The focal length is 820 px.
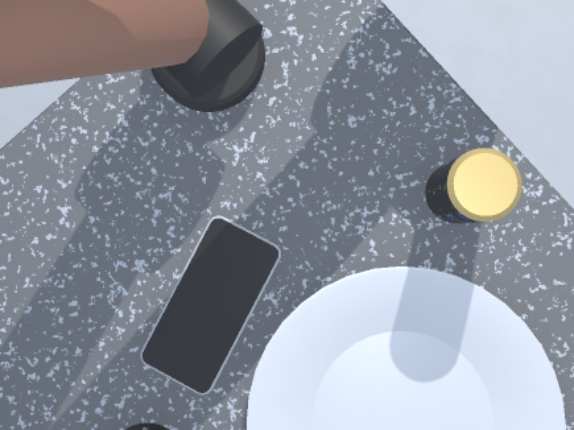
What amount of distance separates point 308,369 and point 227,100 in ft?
0.794

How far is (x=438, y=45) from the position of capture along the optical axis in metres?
1.489

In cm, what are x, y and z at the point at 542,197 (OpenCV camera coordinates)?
(22.2, -1.6, 71.9)

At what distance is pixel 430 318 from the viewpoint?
2.337 ft

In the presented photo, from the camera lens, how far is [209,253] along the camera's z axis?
722 millimetres

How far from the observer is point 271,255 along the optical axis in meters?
0.720

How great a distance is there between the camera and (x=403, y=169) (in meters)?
0.725

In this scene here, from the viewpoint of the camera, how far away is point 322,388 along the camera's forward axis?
2.361 ft

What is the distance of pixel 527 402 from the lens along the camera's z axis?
704 mm

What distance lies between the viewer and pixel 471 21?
1.488 meters

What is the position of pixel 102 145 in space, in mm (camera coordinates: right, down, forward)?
(-167, -63, 736)

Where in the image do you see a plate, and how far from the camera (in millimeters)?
[405, 425], 716 millimeters

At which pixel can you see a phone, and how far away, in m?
(210,305), 0.721 m
